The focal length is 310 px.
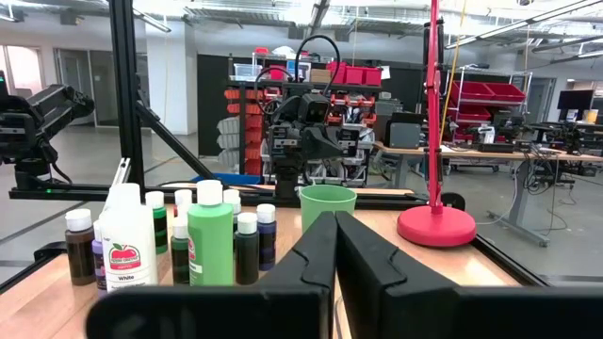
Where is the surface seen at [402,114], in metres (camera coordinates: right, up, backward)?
(0.719, 0.411, -2.188)

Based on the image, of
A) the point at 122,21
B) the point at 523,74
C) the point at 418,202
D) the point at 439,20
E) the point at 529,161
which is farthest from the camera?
the point at 523,74

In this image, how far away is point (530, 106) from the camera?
4944 millimetres

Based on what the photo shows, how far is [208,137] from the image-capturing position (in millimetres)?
4356

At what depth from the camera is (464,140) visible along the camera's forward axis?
296.9 centimetres

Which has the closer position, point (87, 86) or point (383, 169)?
point (383, 169)

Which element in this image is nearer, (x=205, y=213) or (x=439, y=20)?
(x=205, y=213)

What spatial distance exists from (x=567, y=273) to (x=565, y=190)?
2.679 m

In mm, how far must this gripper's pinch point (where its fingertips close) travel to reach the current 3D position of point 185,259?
342

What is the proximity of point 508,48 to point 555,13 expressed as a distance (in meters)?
0.686

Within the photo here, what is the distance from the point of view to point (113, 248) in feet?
0.989

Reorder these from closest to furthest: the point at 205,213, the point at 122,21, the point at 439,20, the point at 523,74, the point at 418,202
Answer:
1. the point at 205,213
2. the point at 439,20
3. the point at 122,21
4. the point at 418,202
5. the point at 523,74

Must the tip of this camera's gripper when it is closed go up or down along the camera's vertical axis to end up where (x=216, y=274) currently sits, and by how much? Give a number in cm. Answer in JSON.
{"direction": "down", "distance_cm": 9.7}

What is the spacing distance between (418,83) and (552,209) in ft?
8.353

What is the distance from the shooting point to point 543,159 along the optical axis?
229.6cm

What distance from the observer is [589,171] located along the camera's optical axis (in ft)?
8.931

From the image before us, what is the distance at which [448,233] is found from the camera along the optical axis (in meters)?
0.554

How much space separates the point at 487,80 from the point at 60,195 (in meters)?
5.645

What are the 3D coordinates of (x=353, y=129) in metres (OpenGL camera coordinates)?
(0.373, 0.307, -2.226)

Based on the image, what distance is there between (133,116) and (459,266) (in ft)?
2.339

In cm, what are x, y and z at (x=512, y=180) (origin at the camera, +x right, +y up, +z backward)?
(306.3, -12.7, -442.4)

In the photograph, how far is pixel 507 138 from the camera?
106.98 inches

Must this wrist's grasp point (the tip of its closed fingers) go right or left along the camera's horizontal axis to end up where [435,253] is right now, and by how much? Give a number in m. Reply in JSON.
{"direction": "right", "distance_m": 0.227}

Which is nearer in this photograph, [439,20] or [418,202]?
[439,20]

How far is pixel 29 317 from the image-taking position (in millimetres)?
348

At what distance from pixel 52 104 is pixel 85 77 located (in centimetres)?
517.4

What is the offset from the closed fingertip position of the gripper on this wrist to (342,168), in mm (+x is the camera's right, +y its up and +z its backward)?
(291, 45, -2208)
